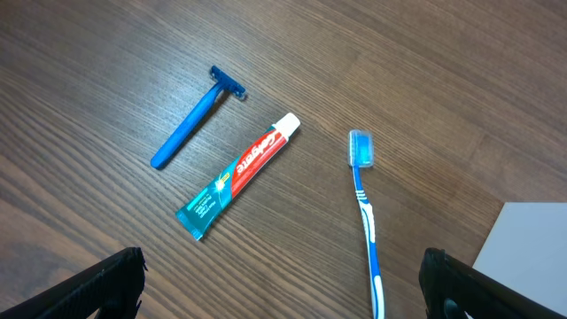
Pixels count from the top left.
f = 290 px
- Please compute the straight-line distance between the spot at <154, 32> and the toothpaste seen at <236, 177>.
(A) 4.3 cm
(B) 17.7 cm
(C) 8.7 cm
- B
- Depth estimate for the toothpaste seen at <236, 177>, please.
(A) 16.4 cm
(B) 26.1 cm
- B
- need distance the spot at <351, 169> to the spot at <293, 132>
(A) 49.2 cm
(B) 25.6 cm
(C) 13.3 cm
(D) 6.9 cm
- D
